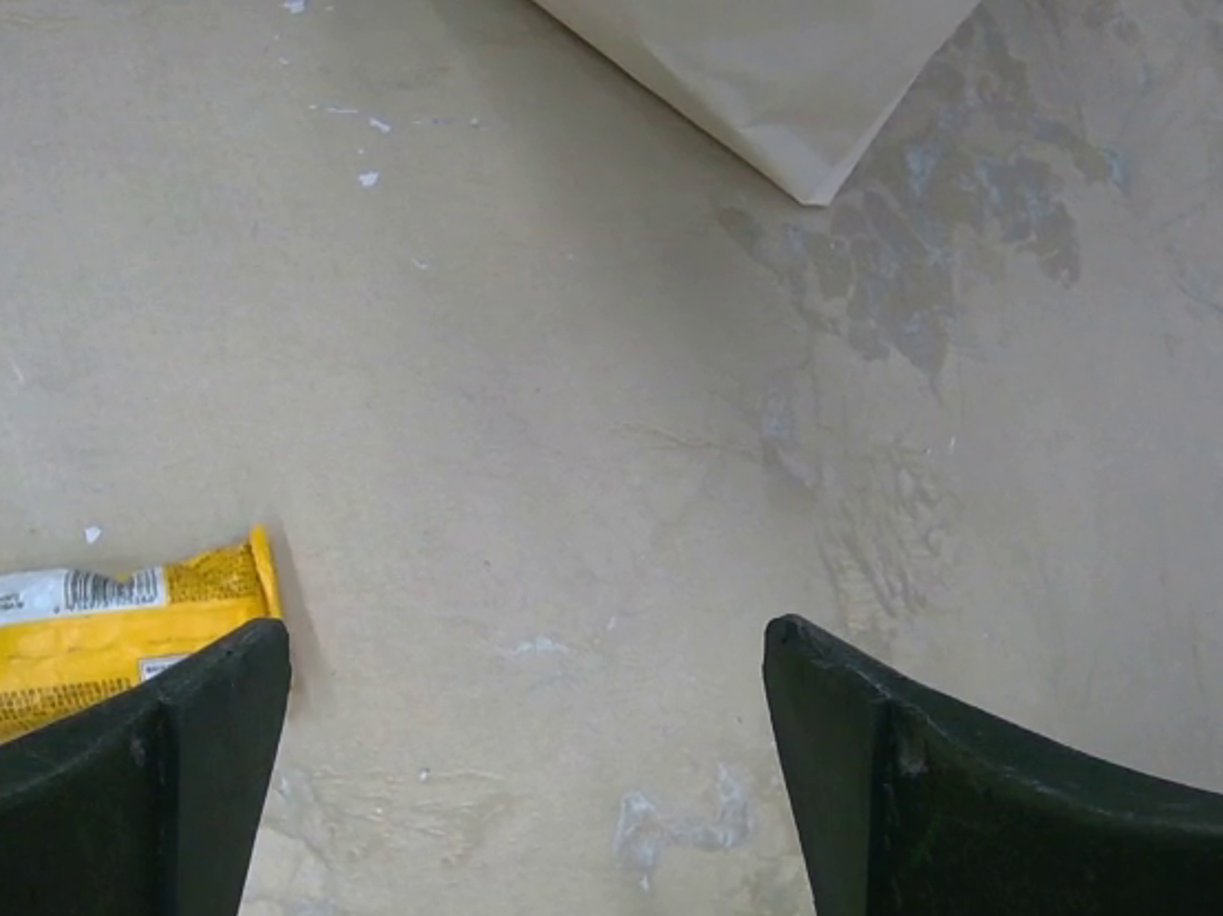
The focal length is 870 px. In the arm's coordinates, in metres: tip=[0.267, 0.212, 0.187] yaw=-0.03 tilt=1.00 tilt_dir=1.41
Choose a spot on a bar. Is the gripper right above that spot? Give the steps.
Bar: pixel (54, 641)
Spot straight below the gripper: (436, 626)
Gap right in the picture ≈ -0.122 m
Gap up in the picture ≈ -0.005 m
Picture right, in the arm's axes = (cos(yaw), sin(yaw)) = (cos(-0.03), sin(-0.03)) = (1.000, -0.030)
Picture up, in the arm's axes = (-sin(yaw), cos(yaw)) = (0.030, 1.000)
Move = gap right × picture right + gap up × picture up = -0.122 × (1.000, -0.030) + (-0.005) × (0.030, 1.000) = (-0.122, -0.001) m
New position = tip + move = (0.267, 0.212) + (-0.122, -0.001) = (0.145, 0.211) m
Length of the move = √((-0.122)² + (-0.001)²) = 0.122 m
Lined up (within 0.02 m)? 0.122 ≥ 0.02, so no
